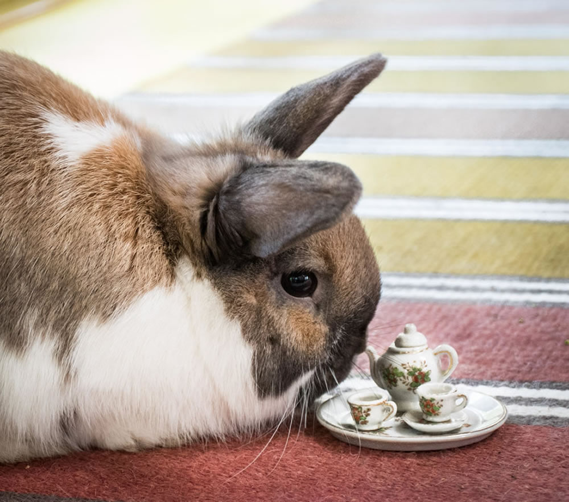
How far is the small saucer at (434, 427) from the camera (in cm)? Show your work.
Opposite edges: (401, 419), (466, 420)
True span ~ 2.6 cm
Apparent span = sqrt((466 - 401)**2 + (420 - 419)**2) = 65 px
Focal length ~ 1750 px
Depth = focal length * true span / apparent span = 1750 * 2.6 / 65 = 70.0 cm
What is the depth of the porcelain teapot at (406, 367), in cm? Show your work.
Opposite edges: (392, 398), (454, 349)
True span ~ 3.3 cm
Apparent span = sqrt((454 - 392)**2 + (398 - 349)**2) = 79 px
Depth = focal length * true span / apparent span = 1750 * 3.3 / 79 = 73.1 cm
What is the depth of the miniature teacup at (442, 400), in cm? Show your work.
Opposite edges: (418, 400), (468, 400)
True span ~ 2.0 cm
Apparent span = 468 - 418 = 50 px
Depth = focal length * true span / apparent span = 1750 * 2.0 / 50 = 70.0 cm
